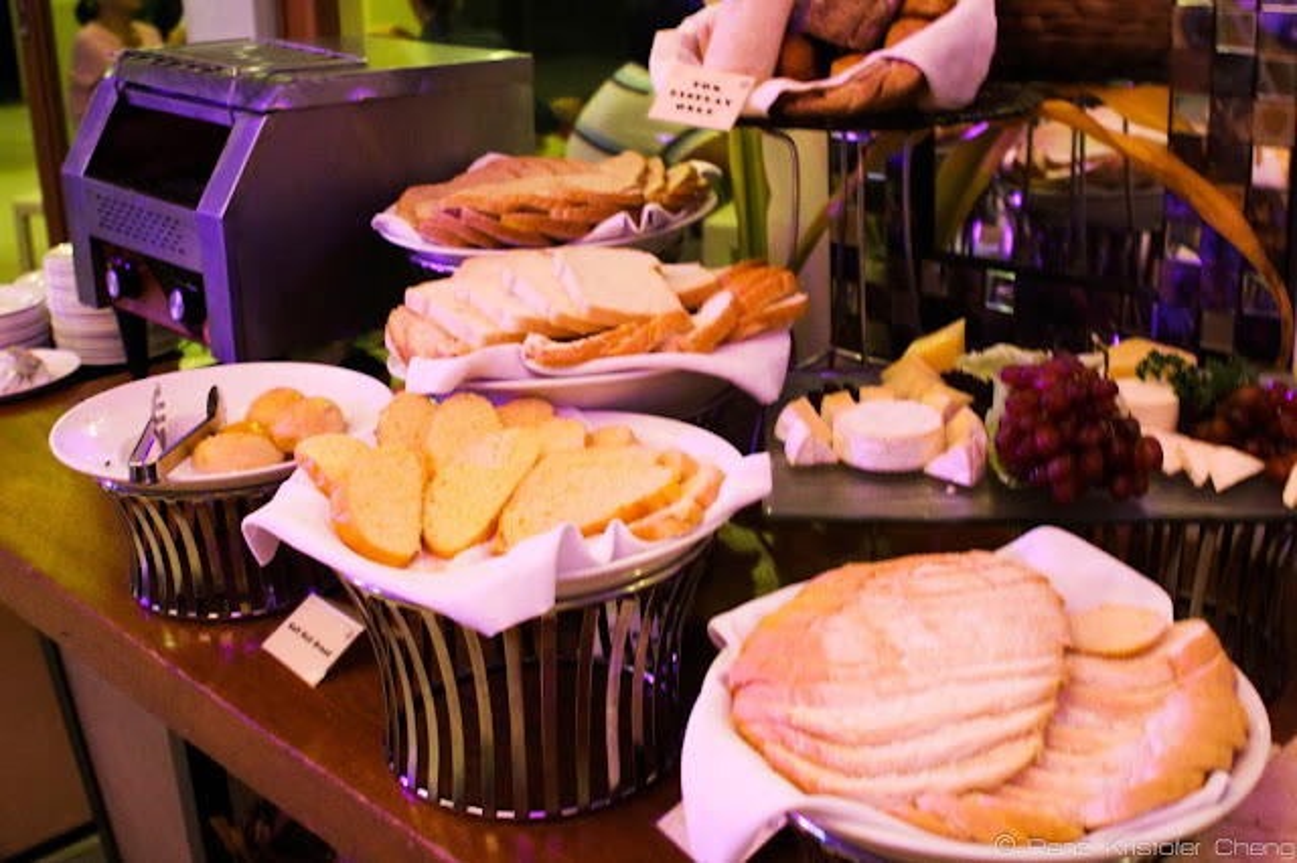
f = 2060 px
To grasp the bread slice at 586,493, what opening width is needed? 0.06 meters
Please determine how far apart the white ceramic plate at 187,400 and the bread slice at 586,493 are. 0.58 meters
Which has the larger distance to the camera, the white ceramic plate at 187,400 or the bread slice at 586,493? the white ceramic plate
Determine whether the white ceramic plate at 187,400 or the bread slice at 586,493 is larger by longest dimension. the white ceramic plate
